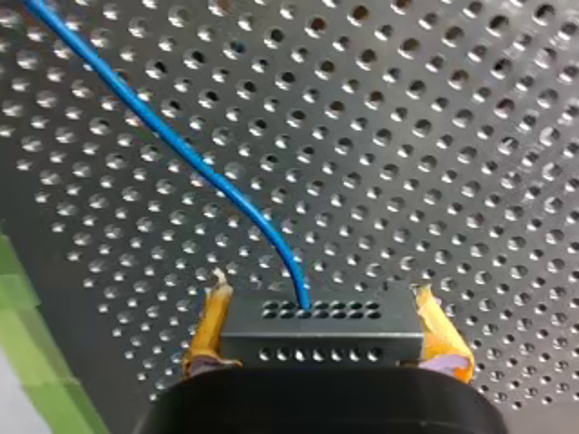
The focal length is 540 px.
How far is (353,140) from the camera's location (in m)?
0.280

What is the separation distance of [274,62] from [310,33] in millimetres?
22

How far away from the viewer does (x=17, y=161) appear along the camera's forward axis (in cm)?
30.3

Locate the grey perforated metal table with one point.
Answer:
(511,181)

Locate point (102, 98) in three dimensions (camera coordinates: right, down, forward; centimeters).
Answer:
(-9.4, -6.0, 28.1)

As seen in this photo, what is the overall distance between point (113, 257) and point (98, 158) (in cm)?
6.4

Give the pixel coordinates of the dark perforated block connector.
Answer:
[322,330]

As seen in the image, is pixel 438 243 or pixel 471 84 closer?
pixel 471 84

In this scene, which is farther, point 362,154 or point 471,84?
point 362,154

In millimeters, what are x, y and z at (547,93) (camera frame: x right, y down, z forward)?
(125, -60, 263)

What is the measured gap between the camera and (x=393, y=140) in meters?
0.278

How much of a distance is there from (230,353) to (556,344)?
293 mm

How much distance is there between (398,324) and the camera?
11.0 cm

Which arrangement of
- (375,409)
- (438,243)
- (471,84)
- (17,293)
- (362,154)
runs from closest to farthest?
(375,409) → (471,84) → (362,154) → (438,243) → (17,293)

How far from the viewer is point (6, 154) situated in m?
0.301

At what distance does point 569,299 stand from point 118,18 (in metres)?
0.288

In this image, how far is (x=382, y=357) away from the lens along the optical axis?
0.109 metres

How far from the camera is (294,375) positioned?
82 mm

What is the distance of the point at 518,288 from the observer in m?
0.315

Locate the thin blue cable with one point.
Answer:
(198, 167)
